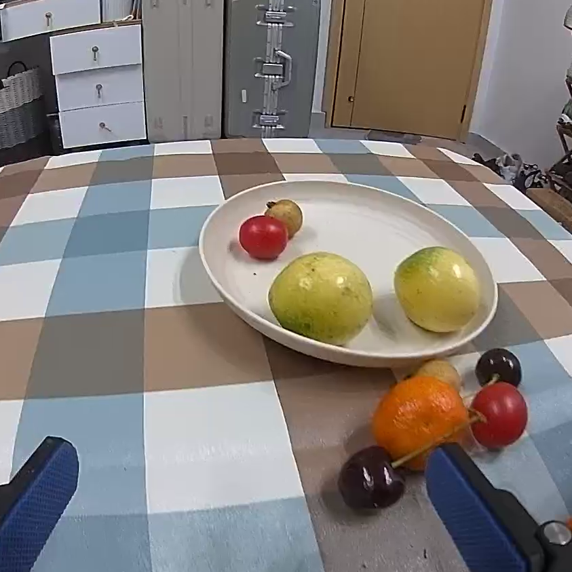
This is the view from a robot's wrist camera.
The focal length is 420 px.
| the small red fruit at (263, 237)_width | 3.7 cm |
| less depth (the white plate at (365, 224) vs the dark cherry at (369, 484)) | The dark cherry |
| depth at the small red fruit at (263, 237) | 31.1 cm |
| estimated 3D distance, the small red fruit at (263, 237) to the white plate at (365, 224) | 11.7 cm |
